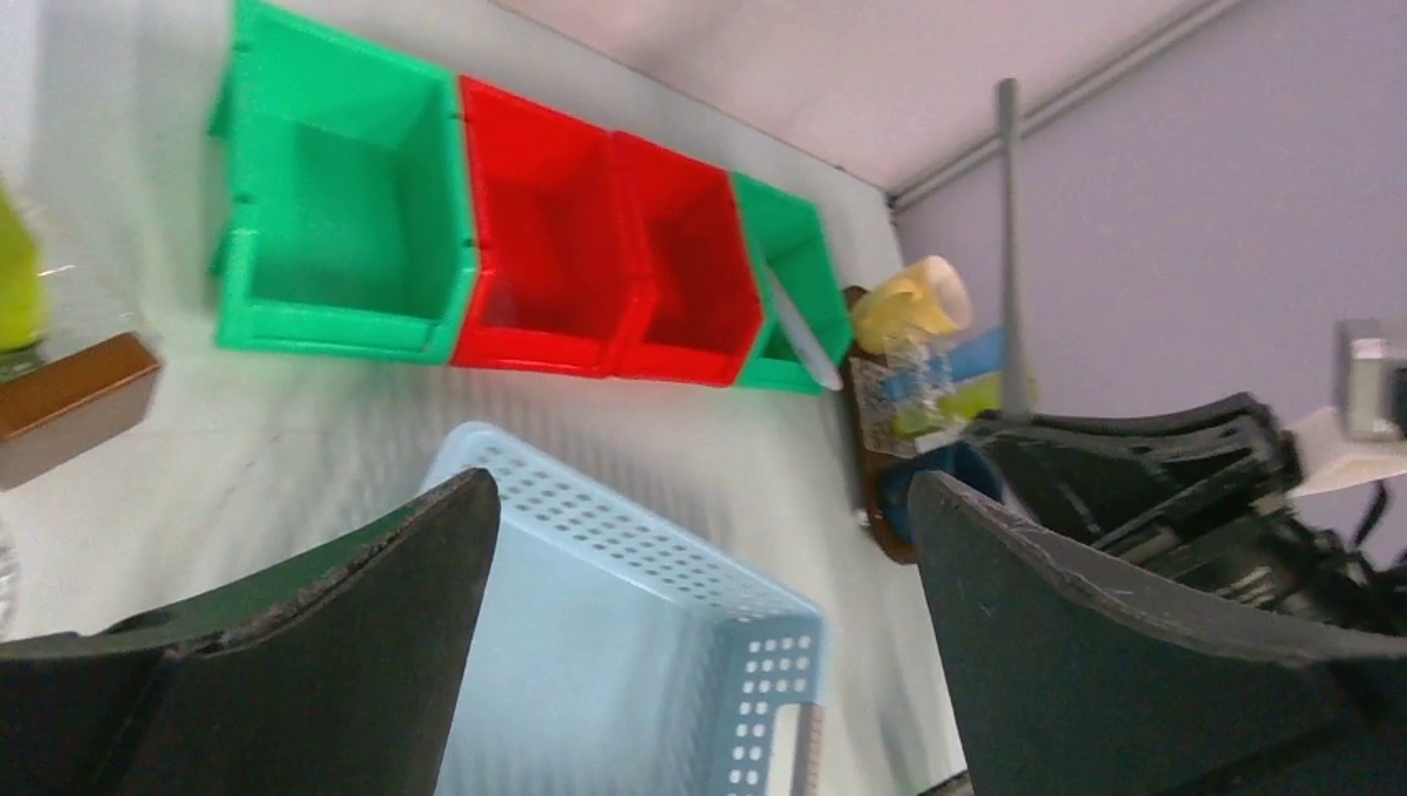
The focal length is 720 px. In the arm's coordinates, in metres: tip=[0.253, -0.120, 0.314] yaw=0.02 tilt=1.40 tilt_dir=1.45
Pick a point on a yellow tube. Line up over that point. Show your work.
Yellow tube: at (22, 291)
Going straight down, the gripper lands at: (309, 651)
Gap right in the image ≈ -0.139 m
Gap up in the image ≈ 0.088 m
Image right, in the arm's axes = (cos(yaw), sin(yaw)) = (cos(0.02), sin(0.02)) = (1.000, 0.020)
Image up, in the arm's axes = (-sin(yaw), cos(yaw)) = (-0.020, 1.000)
Move = gap right × image right + gap up × image up = -0.139 × (1.000, 0.020) + 0.088 × (-0.020, 1.000) = (-0.141, 0.085) m
Goal = tip + move = (0.253, -0.120) + (-0.141, 0.085) = (0.112, -0.035) m
Length of the move = √((-0.141)² + 0.085²) = 0.165 m
Lined up before moving (within 0.02 m)? 0.165 ≥ 0.02, so no
